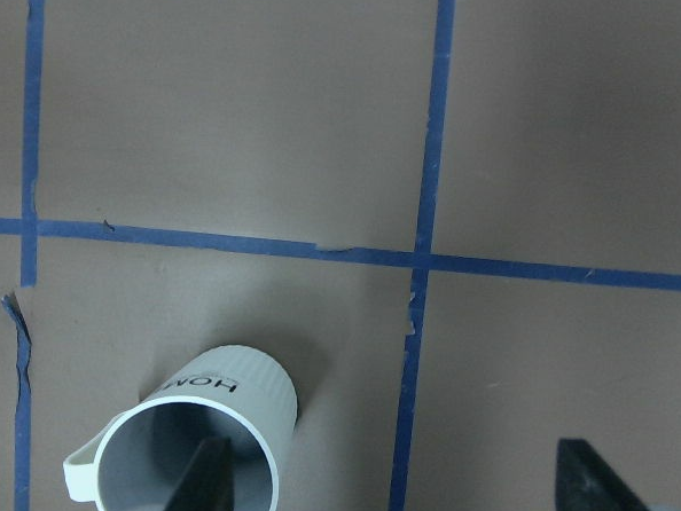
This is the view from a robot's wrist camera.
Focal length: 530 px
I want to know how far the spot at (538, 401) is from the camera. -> 12.8 in
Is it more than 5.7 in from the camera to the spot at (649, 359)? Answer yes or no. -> yes
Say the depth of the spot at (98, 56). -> 12.5 in
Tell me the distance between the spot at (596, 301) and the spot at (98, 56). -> 13.0 in
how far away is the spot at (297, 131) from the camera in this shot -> 12.4 in
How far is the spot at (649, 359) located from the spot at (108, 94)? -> 14.3 in
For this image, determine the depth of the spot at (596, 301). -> 12.5 in
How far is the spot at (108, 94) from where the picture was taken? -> 12.5 in
